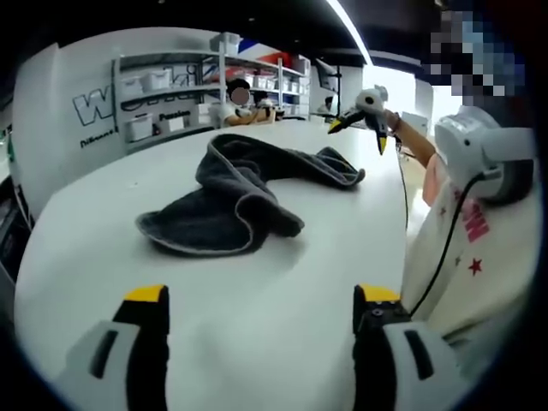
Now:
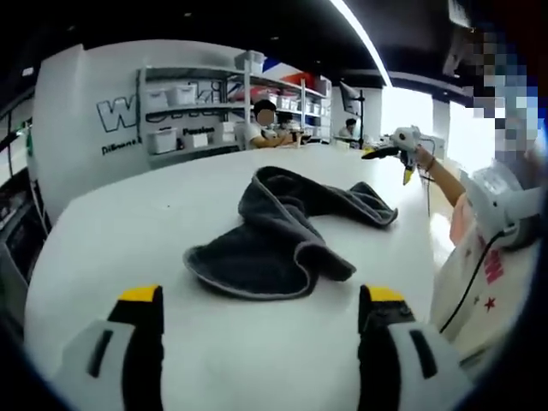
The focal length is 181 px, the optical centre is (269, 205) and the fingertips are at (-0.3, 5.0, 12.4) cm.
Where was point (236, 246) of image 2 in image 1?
[188, 208]
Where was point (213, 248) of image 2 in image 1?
[167, 212]
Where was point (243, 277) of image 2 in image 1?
[191, 236]
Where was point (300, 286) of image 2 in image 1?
[245, 241]
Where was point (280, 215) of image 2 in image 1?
[230, 175]
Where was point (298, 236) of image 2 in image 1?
[242, 192]
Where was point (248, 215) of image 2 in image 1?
[202, 179]
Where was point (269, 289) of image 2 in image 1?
[215, 246]
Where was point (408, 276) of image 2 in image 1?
[373, 236]
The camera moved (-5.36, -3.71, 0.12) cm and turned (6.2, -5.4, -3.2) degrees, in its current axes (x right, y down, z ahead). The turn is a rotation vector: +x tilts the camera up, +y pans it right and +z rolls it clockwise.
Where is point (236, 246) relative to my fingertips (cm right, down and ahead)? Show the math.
In image 1: (188, 208)
Lens distortion: too large to triangulate
Estimated depth: about 27.4 cm
Right of the camera = (x - centre x) * depth / focal length = (236 - 269) * 27.4 / 181 = -5.0 cm
Down from the camera = (y - centre y) * depth / focal length = (246 - 205) * 27.4 / 181 = 6.2 cm
Offset = (right, down, depth) - fingertips = (-5.0, 6.2, 27.4) - (-0.3, 5.0, 12.4) = (-4.7, 1.2, 15.0) cm
Would closing now pinch that exact spot? no
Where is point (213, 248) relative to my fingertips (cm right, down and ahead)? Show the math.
In image 1: (167, 212)
Lens distortion: too large to triangulate
Estimated depth: about 26.7 cm
Right of the camera: about -8.6 cm
Down from the camera: about 6.8 cm
Offset = (right, down, depth) - fingertips = (-8.6, 6.8, 26.7) - (-0.3, 5.0, 12.4) = (-8.3, 1.8, 14.3) cm
Would closing now pinch that exact spot? no
